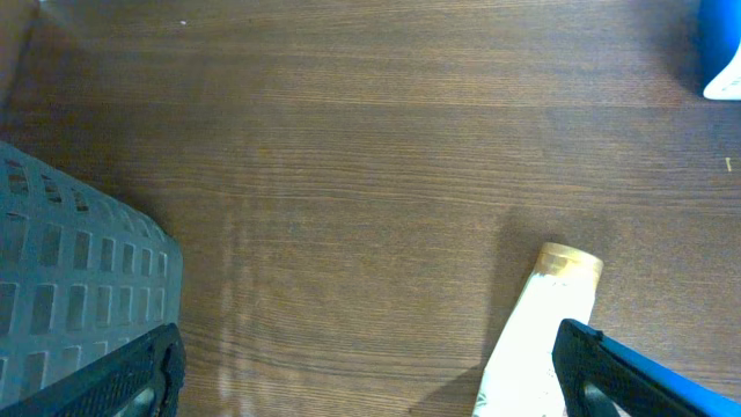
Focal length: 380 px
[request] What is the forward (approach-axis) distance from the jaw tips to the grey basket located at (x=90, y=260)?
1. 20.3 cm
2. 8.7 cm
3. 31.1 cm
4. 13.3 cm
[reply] 4. 13.3 cm
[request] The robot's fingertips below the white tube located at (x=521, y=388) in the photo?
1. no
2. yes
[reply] 1. no
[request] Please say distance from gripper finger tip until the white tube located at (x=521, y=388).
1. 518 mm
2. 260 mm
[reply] 2. 260 mm
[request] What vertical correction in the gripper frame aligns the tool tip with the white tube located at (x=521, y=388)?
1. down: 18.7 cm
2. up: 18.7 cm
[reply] 1. down: 18.7 cm
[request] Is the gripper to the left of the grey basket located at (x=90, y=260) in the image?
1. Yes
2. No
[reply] 2. No
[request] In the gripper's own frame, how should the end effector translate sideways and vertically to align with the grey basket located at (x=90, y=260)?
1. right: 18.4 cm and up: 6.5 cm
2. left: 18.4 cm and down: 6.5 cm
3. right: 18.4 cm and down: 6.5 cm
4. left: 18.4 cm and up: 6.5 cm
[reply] 2. left: 18.4 cm and down: 6.5 cm
